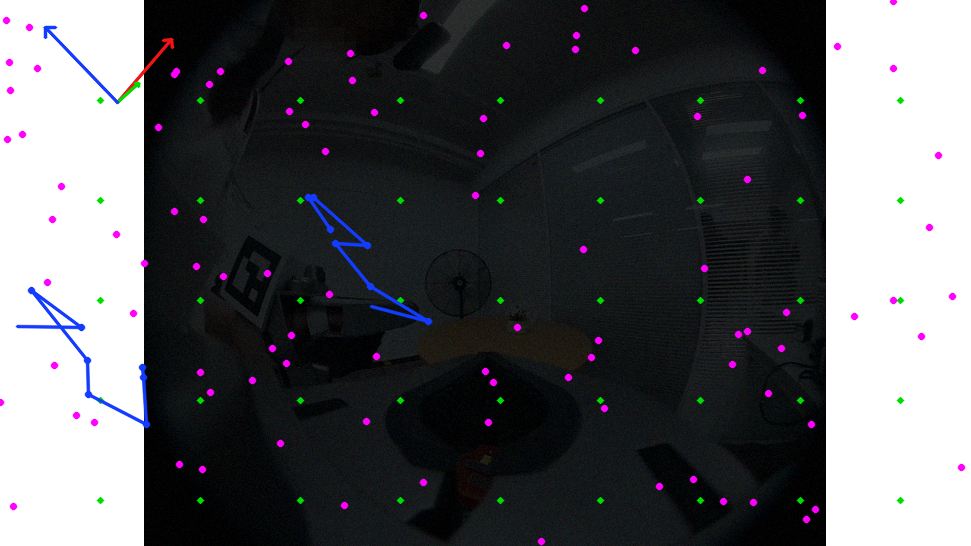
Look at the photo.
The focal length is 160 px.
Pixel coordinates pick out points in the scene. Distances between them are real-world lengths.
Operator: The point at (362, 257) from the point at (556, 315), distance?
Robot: 6.9 feet
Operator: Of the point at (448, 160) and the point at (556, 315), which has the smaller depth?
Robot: the point at (556, 315)
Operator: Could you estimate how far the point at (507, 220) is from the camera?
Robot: 5.7 feet
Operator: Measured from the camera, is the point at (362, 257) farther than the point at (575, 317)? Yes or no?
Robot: yes
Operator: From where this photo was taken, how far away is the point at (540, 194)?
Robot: 4.6 feet
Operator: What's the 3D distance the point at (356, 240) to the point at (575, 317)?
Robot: 7.7 feet
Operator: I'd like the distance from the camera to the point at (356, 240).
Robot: 5.0 feet
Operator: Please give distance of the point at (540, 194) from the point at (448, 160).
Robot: 4.6 feet
